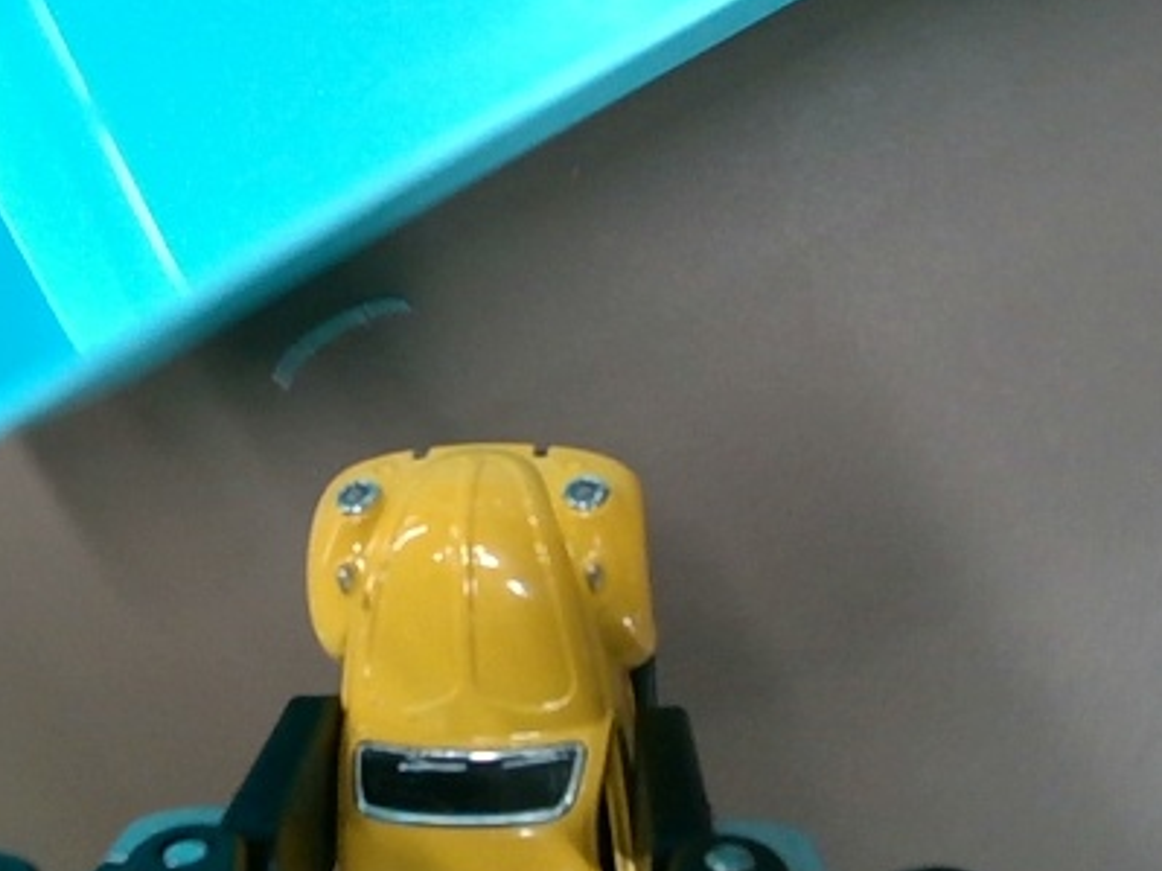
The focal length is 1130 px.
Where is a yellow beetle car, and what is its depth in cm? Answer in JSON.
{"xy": [479, 584], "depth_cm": 14.6}
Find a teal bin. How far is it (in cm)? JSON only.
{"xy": [59, 4], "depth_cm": 30.3}
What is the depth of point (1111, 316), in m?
0.275
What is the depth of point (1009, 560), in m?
0.287
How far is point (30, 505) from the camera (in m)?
0.325
